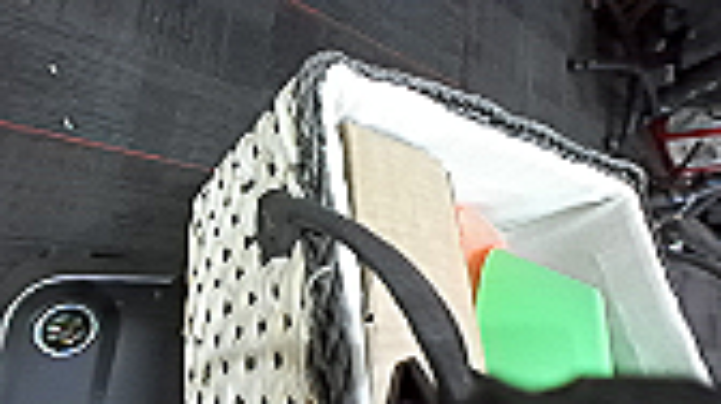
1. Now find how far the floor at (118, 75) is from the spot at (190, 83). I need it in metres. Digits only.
0.124
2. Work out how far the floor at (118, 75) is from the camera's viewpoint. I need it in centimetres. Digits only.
68.9
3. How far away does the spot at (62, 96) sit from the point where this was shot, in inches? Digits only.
25.2
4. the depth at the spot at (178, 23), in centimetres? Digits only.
75.4
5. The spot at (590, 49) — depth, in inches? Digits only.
68.1
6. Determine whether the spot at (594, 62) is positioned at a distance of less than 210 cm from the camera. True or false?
True
